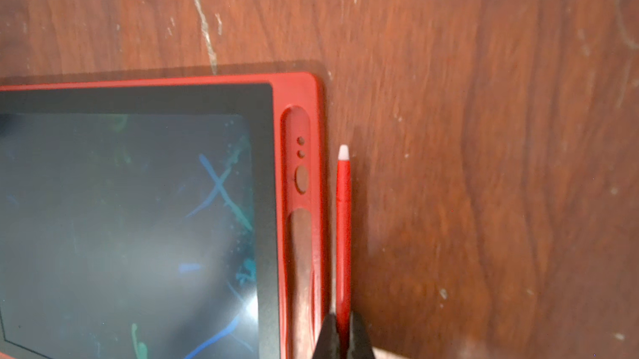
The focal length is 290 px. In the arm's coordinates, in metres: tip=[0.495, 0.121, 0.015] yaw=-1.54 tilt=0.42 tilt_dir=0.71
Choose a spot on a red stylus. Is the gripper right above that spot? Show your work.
Red stylus: at (343, 236)
Spot straight below the gripper: (348, 333)
Offset right in the image ≈ 0.000 m
Offset up in the image ≈ 0.033 m
Image right, in the arm's axes = (cos(yaw), sin(yaw)) = (cos(-1.54), sin(-1.54)) = (0.031, -1.000)
Image up, in the arm's axes = (-sin(yaw), cos(yaw)) = (1.000, 0.031)
Move = offset right × image right + offset up × image up = 0.000 × (0.031, -1.000) + 0.033 × (1.000, 0.031) = (0.033, 0.001) m
Goal = tip + move = (0.495, 0.121) + (0.033, 0.001) = (0.528, 0.122) m
Distance to move = √(0.033² + 0.001²) = 0.033 m
Lined up (within 0.02 m)? 0.033 ≥ 0.02, so no
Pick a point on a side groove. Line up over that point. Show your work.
Side groove: at (301, 271)
Spot straight below the gripper: (348, 333)
Offset right in the image ≈ -0.016 m
Offset up in the image ≈ 0.019 m
Image right, in the arm's axes = (cos(yaw), sin(yaw)) = (cos(-1.54), sin(-1.54)) = (0.031, -1.000)
Image up, in the arm's axes = (-sin(yaw), cos(yaw)) = (1.000, 0.031)
Move = offset right × image right + offset up × image up = -0.016 × (0.031, -1.000) + 0.019 × (1.000, 0.031) = (0.019, 0.017) m
Goal = tip + move = (0.495, 0.121) + (0.019, 0.017) = (0.514, 0.138) m
Distance to move = √(0.019² + 0.017²) = 0.025 m
Lined up already (within 0.02 m)? 0.025 ≥ 0.02, so no
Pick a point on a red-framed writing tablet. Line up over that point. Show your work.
Red-framed writing tablet: at (115, 227)
Spot straight below the gripper: (348, 333)
Offset right in the image ≈ -0.101 m
Offset up in the image ≈ 0.025 m
Image right, in the arm's axes = (cos(yaw), sin(yaw)) = (cos(-1.54), sin(-1.54)) = (0.031, -1.000)
Image up, in the arm's axes = (-sin(yaw), cos(yaw)) = (1.000, 0.031)
Move = offset right × image right + offset up × image up = -0.101 × (0.031, -1.000) + 0.025 × (1.000, 0.031) = (0.022, 0.102) m
Goal = tip + move = (0.495, 0.121) + (0.022, 0.102) = (0.517, 0.223) m
Distance to move = √(0.022² + 0.102²) = 0.104 m
Lined up already (within 0.02 m)? 0.104 ≥ 0.02, so no
